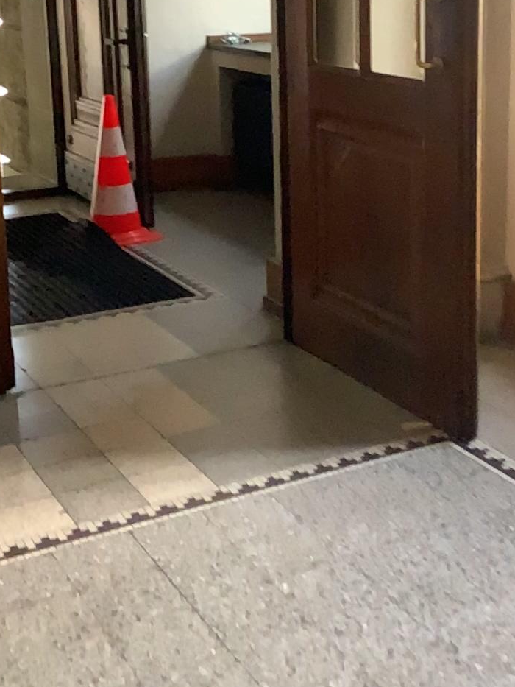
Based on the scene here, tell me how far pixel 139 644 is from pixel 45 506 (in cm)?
72

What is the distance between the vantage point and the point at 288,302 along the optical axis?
435cm

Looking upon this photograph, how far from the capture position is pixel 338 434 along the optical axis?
3607 mm

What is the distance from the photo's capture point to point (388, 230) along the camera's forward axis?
3.74 metres

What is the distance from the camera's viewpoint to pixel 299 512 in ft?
10.3

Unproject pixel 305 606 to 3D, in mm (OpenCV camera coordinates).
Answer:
(109, 579, 2713)

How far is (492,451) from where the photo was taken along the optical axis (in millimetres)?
3444

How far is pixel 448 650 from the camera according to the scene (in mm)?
2533

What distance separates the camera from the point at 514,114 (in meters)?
4.21

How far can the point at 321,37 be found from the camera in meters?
4.07

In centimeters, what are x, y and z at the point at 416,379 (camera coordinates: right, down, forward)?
(49, 11, 369)

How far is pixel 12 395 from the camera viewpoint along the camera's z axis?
3970 mm

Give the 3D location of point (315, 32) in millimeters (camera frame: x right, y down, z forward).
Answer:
(207, -1107, 4083)
